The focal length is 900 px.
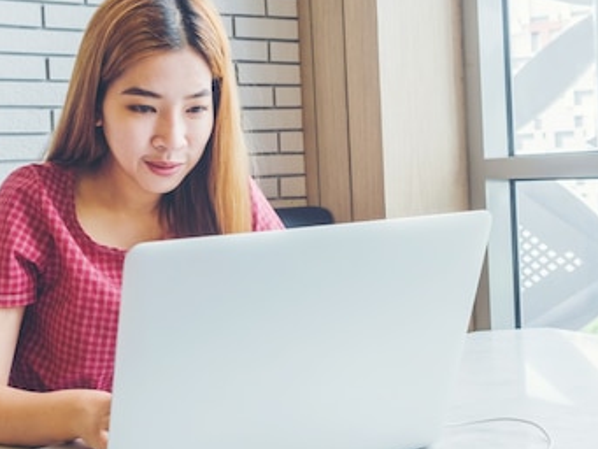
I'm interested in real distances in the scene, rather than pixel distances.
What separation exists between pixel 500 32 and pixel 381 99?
0.46m

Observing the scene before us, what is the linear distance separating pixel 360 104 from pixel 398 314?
178 cm

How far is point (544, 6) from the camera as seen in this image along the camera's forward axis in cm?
259

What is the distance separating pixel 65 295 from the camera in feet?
4.60

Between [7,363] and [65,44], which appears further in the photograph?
[65,44]

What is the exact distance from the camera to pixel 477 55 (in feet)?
8.76

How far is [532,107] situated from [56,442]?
196 centimetres

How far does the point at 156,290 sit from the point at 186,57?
2.60 ft

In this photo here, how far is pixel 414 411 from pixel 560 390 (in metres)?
0.35

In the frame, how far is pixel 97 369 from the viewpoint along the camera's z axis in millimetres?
1427

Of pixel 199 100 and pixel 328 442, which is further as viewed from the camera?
pixel 199 100

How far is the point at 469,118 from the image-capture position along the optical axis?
8.93ft

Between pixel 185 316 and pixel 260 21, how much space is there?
2.15 meters

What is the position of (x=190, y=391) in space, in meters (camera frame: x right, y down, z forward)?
(-0.09, 0.14, 0.78)

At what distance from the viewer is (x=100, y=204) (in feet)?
4.99

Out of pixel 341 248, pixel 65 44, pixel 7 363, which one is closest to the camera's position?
pixel 341 248

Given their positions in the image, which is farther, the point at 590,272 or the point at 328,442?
the point at 590,272

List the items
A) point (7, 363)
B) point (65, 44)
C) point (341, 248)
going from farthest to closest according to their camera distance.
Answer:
1. point (65, 44)
2. point (7, 363)
3. point (341, 248)

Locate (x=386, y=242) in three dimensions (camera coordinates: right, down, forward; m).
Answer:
(0.08, 0.02, 0.86)

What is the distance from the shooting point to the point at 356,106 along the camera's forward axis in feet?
8.69

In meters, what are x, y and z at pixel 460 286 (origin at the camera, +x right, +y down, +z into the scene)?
(0.17, 0.07, 0.96)

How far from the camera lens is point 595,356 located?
1424mm

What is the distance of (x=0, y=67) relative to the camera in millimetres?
2322
